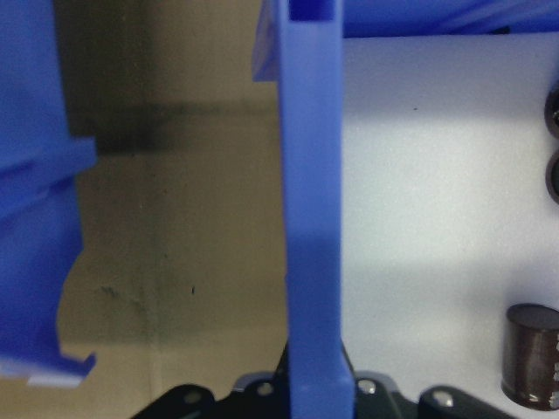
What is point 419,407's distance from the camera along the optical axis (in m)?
0.11

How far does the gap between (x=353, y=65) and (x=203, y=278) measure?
0.19 metres

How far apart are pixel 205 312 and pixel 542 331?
24.6 cm

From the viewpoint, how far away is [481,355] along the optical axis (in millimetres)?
335

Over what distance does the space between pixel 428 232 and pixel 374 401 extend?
0.21 m

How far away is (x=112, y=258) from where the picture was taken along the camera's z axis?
11.69 inches

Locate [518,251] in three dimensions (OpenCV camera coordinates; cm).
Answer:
(18.2, 3.3, 31.2)

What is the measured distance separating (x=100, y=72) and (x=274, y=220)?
155mm

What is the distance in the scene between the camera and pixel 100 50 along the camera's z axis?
0.26m

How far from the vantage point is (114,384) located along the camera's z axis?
0.32m

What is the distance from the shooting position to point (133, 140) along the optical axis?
0.28m

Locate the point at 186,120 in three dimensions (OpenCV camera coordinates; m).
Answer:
(-0.066, -0.061, 0.278)

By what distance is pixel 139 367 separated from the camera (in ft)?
1.05

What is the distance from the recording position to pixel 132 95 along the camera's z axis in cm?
27.1

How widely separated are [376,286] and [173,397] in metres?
0.23

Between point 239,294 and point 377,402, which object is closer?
point 377,402

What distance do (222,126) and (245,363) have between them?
0.615 feet

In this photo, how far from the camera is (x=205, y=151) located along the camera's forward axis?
0.28 m

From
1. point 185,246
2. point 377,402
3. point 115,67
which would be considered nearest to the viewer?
point 377,402

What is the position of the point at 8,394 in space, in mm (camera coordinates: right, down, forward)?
(-217, 146, 316)

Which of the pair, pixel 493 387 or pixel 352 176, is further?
pixel 493 387

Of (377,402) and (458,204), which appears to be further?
(458,204)

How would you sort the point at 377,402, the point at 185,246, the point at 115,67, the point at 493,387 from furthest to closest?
the point at 493,387, the point at 185,246, the point at 115,67, the point at 377,402
